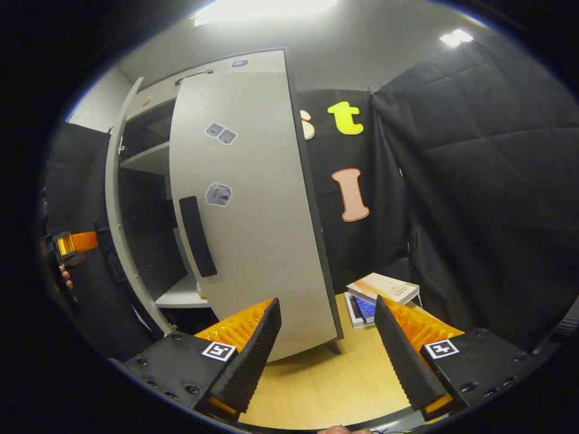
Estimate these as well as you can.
* **black handle in view:** yes
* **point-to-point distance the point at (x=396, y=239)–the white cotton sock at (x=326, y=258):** not in this picture
* **z offset the white shelf at (x=180, y=297) from the point at (x=400, y=336):** 35.2 centimeters
